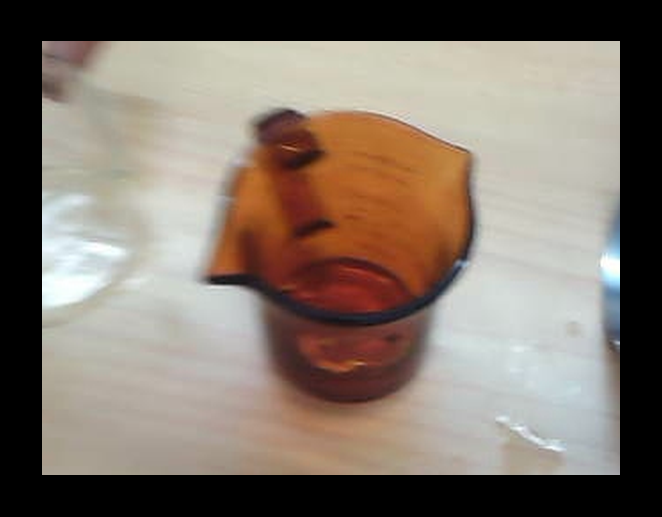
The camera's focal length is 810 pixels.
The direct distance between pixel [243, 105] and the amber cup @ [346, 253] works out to 7.1 cm.
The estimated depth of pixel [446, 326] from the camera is 23.9 cm.
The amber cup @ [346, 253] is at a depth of 24.6 cm.
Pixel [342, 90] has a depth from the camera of 28.3 cm.
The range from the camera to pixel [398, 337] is 19.1 cm.
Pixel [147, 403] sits 22.8 cm from the camera.
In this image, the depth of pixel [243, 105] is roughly 27.9 cm.
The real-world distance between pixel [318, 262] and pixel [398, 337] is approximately 6.1 cm.
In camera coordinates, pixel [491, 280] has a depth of 24.6 cm.
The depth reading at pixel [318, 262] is 24.7 cm.
